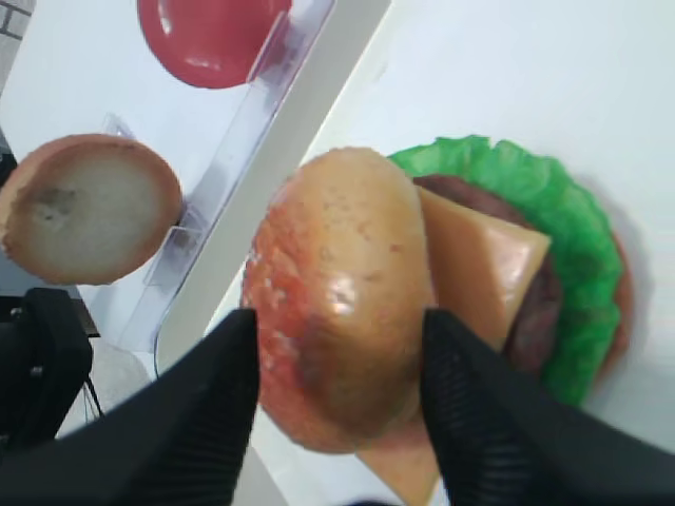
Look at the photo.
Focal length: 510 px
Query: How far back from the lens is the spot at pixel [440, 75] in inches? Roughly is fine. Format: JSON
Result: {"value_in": 9}
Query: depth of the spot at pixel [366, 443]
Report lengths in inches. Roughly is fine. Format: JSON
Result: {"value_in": 5}
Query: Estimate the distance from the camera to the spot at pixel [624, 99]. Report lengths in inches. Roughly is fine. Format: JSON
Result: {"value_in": 7}
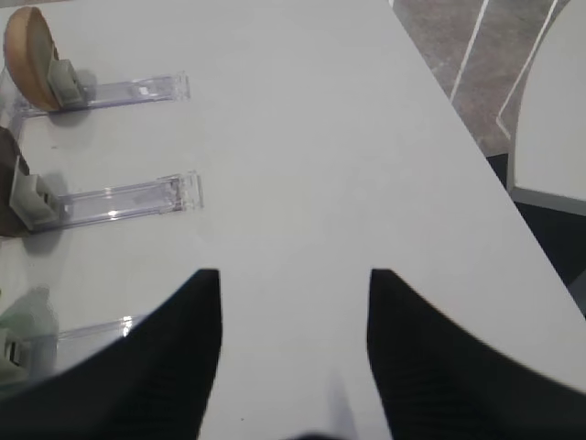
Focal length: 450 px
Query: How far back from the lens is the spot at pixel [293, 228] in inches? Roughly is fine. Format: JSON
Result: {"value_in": 15}
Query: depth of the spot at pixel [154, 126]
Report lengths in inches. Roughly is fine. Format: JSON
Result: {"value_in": 18}
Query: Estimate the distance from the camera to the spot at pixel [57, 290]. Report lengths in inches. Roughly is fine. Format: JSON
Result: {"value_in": 14}
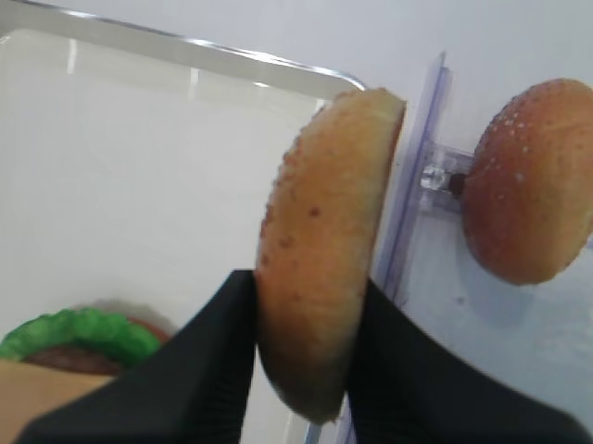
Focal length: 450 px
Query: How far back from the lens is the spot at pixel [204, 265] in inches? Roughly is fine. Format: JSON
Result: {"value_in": 11}
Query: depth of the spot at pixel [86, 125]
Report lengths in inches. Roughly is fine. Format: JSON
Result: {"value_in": 11}
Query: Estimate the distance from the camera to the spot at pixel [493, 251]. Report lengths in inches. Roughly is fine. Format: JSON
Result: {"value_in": 8}
